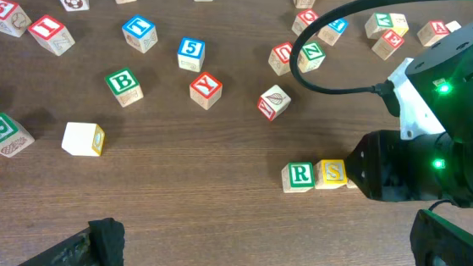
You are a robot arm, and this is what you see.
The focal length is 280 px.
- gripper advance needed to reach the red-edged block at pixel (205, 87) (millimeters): 265
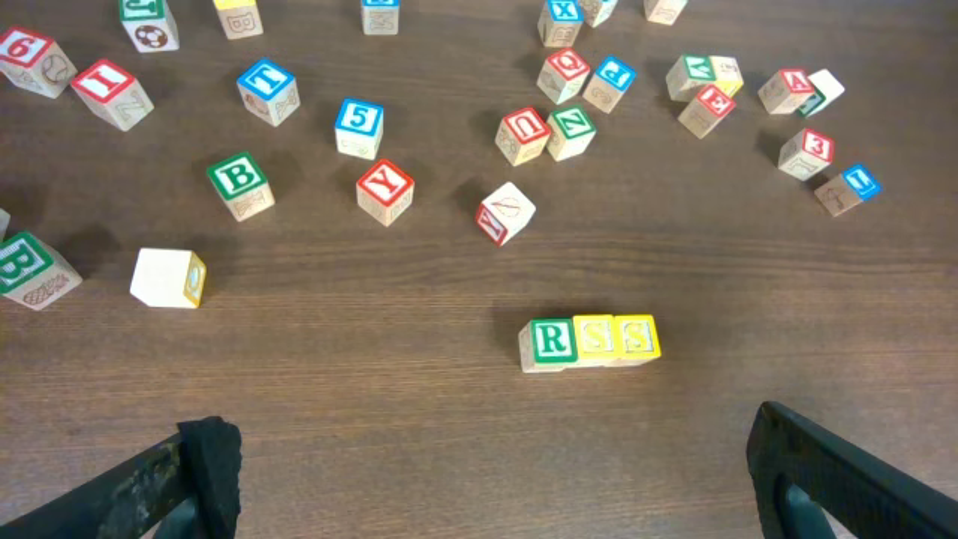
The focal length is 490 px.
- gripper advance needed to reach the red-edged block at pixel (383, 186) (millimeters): 266
